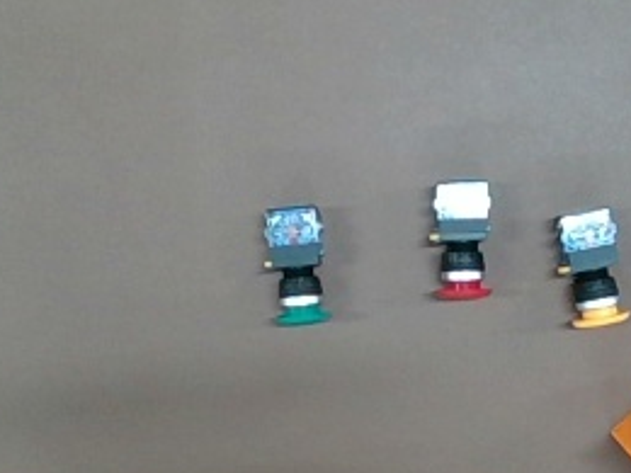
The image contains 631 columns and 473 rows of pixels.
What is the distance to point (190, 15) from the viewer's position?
660mm

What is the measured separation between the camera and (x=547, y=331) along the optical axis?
64.5cm

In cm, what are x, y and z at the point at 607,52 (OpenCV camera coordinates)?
(19.7, -12.3, 63.5)

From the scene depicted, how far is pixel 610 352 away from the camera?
641 mm

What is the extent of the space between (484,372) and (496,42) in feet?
0.74

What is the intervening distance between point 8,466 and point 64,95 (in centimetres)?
26.7

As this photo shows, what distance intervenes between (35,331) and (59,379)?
0.04m

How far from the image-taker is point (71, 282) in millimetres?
675

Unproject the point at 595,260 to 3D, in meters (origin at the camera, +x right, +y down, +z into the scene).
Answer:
(0.187, 0.016, 0.615)

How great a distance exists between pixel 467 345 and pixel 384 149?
14.7 centimetres

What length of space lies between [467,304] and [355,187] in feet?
0.37

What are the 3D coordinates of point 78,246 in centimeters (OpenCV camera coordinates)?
(-16.3, 0.9, 67.3)

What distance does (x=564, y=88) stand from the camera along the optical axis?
638mm

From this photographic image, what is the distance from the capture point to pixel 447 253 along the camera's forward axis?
627 mm

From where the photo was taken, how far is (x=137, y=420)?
0.67 meters

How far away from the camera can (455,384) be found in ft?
2.14

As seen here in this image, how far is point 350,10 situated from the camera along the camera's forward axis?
65.0cm

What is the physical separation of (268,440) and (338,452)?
0.168 ft
